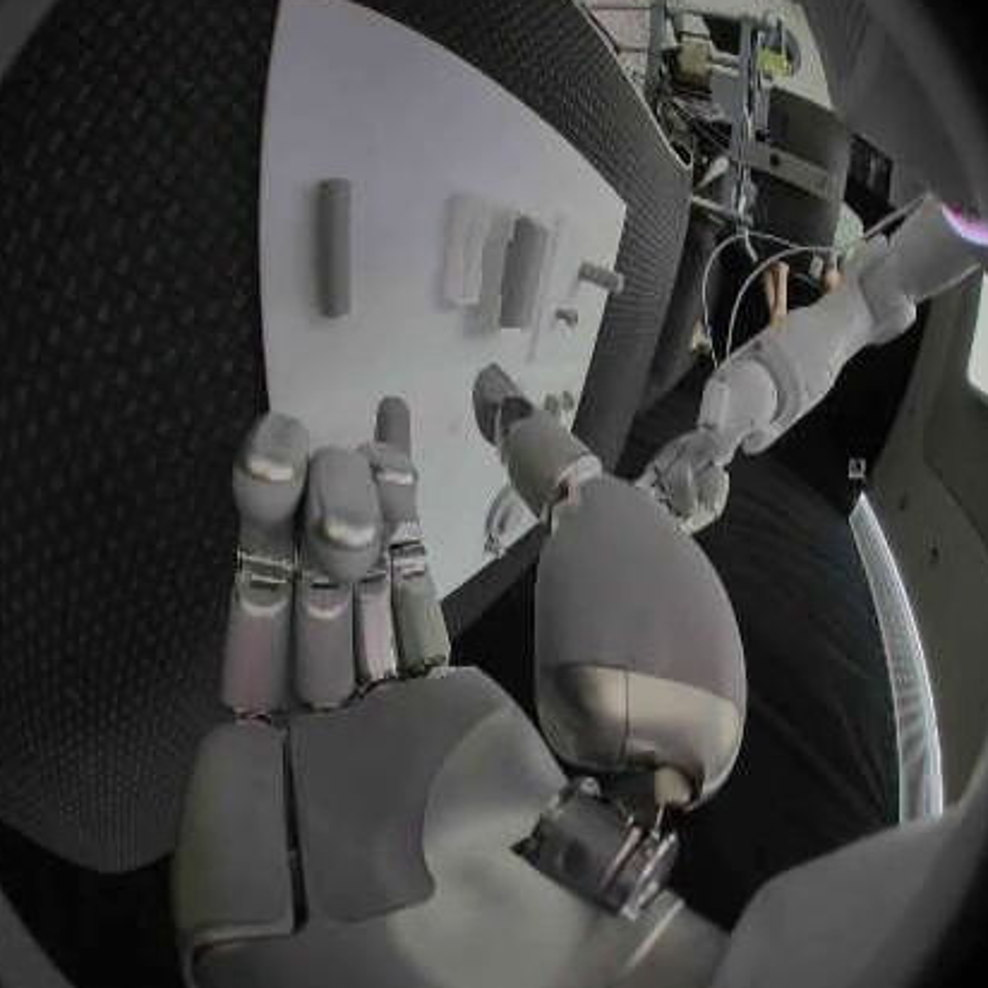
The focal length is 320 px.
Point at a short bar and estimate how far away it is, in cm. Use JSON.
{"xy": [334, 248], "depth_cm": 12.6}
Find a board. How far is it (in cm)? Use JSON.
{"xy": [392, 152], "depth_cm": 13.1}
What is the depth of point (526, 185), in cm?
19.9
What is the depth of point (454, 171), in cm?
15.8
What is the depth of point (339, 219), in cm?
12.0
